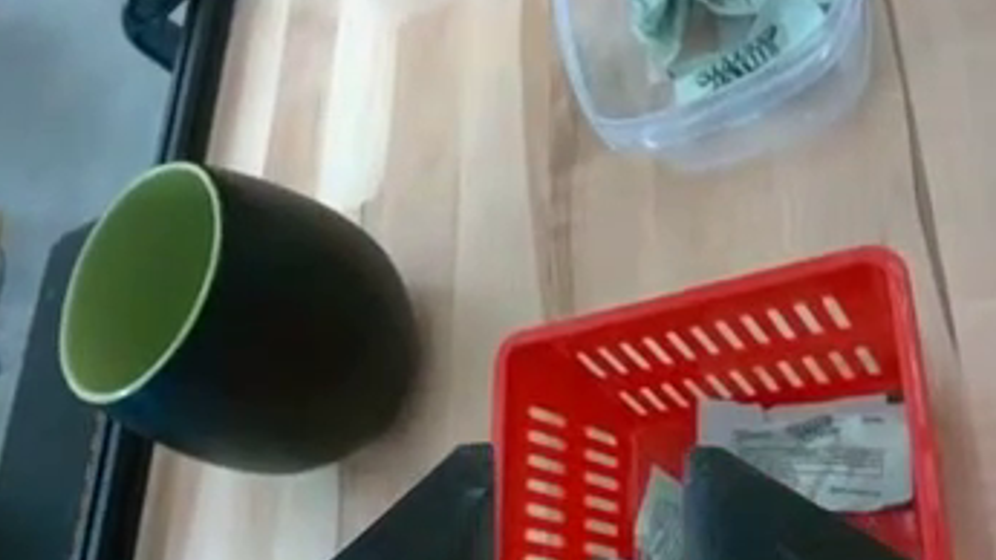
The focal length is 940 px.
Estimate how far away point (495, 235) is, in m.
0.365
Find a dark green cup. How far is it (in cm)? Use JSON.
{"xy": [235, 321], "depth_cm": 28.7}
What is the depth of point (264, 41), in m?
0.521
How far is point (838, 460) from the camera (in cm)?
24.8
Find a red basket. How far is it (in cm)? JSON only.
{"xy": [544, 414], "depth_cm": 26.9}
